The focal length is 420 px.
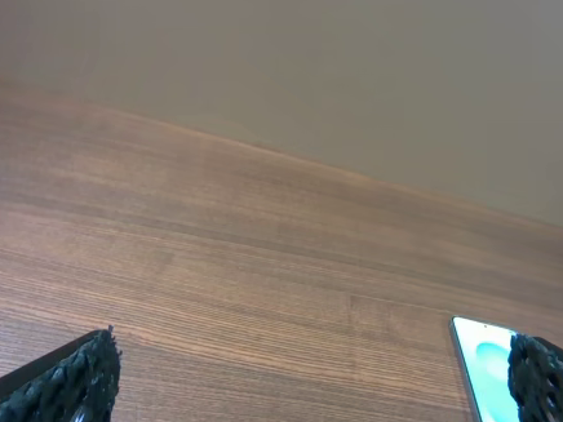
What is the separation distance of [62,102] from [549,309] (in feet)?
2.173

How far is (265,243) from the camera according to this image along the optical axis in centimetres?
42.8

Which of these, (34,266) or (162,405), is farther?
(34,266)

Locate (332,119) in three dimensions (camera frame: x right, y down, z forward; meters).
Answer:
(0.073, -0.130, 0.589)

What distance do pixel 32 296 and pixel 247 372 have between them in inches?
6.28

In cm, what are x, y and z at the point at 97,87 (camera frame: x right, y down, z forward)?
(-24.8, -16.9, 59.2)

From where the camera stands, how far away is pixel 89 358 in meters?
0.089

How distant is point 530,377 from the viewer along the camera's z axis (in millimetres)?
86

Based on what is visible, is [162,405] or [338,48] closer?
[162,405]

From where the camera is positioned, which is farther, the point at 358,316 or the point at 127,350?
the point at 358,316

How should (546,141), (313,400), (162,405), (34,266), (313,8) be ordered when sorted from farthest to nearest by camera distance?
(546,141)
(313,8)
(34,266)
(313,400)
(162,405)

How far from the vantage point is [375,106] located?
0.574 metres

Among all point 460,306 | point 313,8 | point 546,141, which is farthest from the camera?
point 546,141

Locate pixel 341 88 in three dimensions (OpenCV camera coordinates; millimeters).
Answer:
(83, -168, 565)

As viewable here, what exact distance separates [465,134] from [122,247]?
477 mm

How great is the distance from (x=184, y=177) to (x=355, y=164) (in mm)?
257

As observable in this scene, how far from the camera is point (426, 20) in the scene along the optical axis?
511 mm

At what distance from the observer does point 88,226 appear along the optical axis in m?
0.388

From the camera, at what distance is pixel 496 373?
1.087 feet

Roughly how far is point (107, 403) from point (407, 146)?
56.9cm

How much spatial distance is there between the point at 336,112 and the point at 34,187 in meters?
0.370

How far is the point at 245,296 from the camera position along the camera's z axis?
35.7 cm

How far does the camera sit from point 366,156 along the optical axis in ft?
2.014
